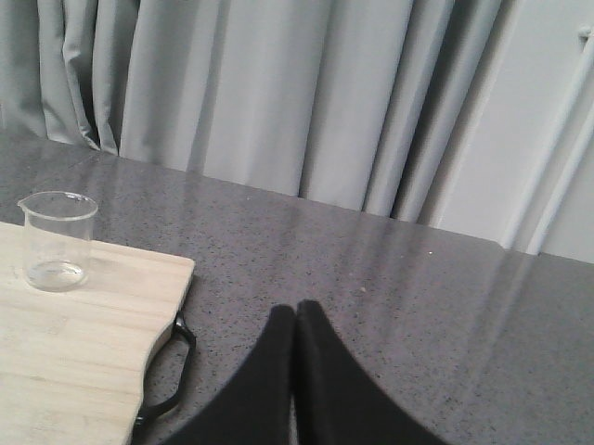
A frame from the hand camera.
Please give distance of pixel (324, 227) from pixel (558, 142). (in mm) Straight line: 397 mm.
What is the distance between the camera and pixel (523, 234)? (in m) Estimated at 0.764 m.
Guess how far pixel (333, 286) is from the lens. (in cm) Pixel (333, 286) sits about 48.6 cm away.
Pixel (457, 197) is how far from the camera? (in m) 0.756 m.
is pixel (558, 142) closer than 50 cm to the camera no
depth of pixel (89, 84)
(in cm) Looks like 68.2 cm.
